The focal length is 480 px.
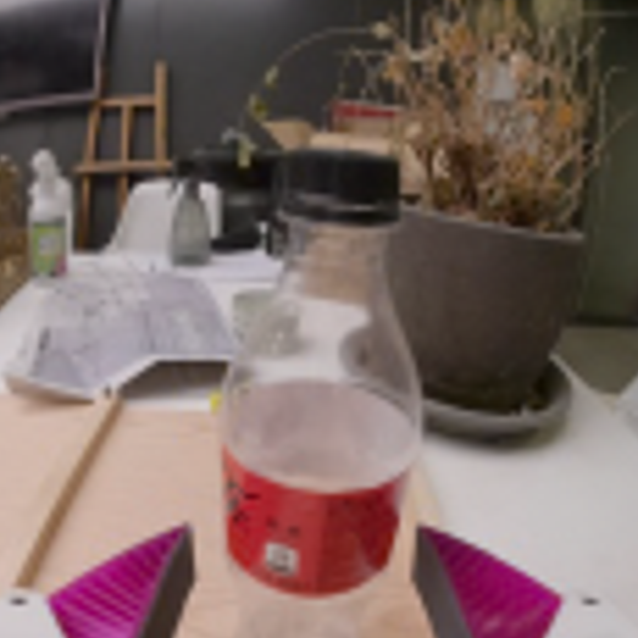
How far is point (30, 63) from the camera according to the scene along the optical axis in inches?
74.35

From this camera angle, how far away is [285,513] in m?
0.13

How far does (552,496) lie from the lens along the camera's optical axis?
357mm

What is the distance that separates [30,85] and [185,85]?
835 mm

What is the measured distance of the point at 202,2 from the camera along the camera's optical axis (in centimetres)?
200.1

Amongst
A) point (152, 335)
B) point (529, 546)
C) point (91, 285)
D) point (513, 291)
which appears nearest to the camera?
point (529, 546)

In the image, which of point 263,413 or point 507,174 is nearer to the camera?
point 263,413

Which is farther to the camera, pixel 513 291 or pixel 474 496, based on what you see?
pixel 513 291

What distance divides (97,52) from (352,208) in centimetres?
249.4

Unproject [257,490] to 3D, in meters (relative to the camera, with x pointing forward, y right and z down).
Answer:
(0.133, -0.018, 0.049)

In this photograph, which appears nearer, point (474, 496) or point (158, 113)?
point (474, 496)

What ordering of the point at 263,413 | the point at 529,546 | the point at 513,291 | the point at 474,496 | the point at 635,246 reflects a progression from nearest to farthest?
the point at 263,413, the point at 529,546, the point at 474,496, the point at 513,291, the point at 635,246

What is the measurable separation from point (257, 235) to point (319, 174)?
5.992 ft

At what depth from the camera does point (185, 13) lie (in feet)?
6.60

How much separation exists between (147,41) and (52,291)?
1.96 meters

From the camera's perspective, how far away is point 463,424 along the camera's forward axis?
407mm

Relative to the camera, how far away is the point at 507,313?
40.4 centimetres

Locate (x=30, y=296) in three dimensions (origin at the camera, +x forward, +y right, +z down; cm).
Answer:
(70.7, -48.0, -4.5)

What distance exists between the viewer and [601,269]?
9.705 ft

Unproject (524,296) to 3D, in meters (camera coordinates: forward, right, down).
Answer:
(0.399, 0.180, -0.022)

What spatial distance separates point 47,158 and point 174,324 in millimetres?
417

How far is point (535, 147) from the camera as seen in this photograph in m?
0.44

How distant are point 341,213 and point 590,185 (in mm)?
3208
